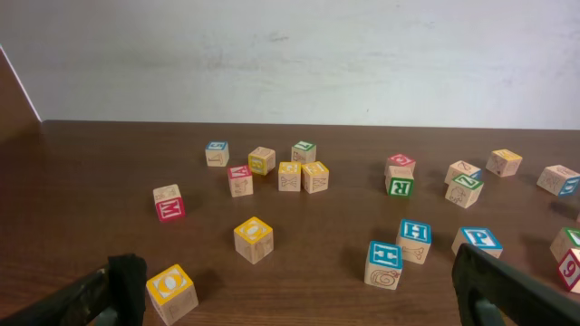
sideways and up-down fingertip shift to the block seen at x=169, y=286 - Left by 10.1cm and down by 13.1cm.
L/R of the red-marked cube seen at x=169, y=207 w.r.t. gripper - Left.
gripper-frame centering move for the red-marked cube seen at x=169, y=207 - Left by 14.7cm and down by 13.4cm.
